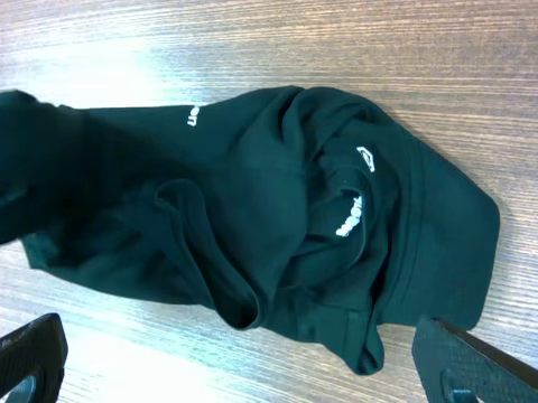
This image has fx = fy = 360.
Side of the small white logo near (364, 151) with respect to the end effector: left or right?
Right
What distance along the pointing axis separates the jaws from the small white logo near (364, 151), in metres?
Around 0.156 meters
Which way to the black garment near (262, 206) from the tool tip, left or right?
Right
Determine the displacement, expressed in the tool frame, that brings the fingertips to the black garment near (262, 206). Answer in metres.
Right by 0.010 meters / down by 0.043 meters / forward by 0.168 meters
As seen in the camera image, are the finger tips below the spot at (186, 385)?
No
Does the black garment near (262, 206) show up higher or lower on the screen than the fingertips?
Higher
